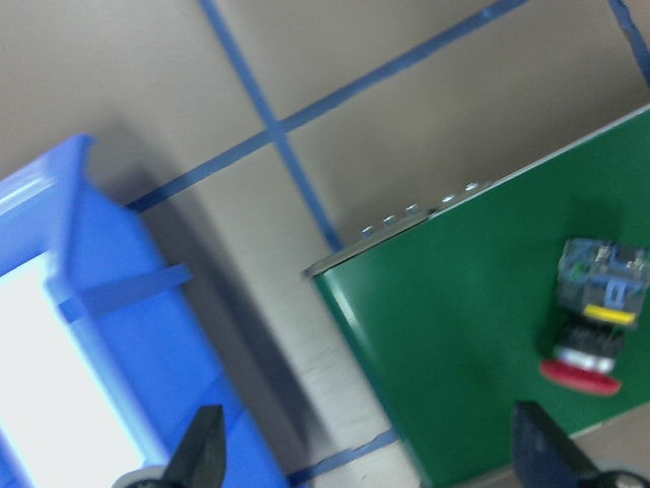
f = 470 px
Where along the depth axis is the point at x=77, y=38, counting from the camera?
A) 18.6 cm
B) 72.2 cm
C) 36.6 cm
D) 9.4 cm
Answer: C
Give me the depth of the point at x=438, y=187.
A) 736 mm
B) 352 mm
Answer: B
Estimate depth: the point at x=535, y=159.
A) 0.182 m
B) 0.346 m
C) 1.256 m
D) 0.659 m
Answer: B
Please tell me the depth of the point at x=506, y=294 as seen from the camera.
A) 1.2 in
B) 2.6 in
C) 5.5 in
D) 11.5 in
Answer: D
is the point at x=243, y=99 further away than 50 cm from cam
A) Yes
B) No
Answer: B
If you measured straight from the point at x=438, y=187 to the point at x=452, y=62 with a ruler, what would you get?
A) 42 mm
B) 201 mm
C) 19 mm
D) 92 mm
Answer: D
